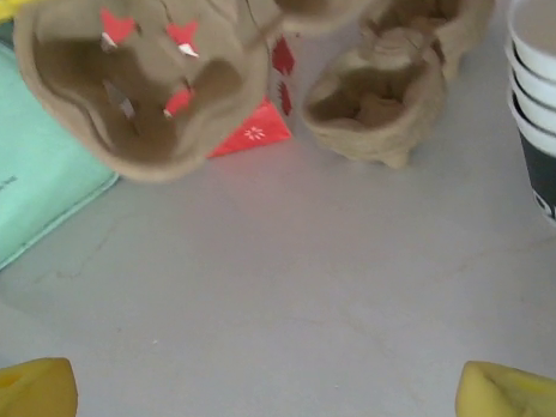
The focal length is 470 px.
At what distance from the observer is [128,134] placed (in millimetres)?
238

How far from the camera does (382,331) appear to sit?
336mm

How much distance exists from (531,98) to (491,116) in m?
0.171

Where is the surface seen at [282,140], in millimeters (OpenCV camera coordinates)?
(4, -71, 499)

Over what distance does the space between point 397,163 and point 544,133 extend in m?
0.162

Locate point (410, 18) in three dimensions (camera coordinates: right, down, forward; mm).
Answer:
(129, -186, 465)

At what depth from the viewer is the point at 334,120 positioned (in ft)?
1.260

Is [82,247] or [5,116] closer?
[5,116]

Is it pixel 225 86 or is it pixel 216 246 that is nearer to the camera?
pixel 225 86

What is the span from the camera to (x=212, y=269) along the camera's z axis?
43.7 cm

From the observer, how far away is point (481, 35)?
1.345 ft

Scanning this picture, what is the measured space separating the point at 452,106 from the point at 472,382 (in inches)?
15.06

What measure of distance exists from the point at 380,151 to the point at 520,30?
0.495ft

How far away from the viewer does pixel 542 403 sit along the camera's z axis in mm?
74

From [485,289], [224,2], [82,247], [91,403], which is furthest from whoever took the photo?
[82,247]

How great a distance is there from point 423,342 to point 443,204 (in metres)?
0.113

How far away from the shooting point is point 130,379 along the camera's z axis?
0.402 m

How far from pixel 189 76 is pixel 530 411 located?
0.230m

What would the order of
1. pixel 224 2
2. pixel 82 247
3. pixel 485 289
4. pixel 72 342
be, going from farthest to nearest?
1. pixel 82 247
2. pixel 72 342
3. pixel 485 289
4. pixel 224 2

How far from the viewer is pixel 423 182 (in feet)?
1.295

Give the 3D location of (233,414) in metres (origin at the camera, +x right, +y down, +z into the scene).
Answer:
(-0.033, 0.153, 0.346)

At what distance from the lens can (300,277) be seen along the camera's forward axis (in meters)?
0.391
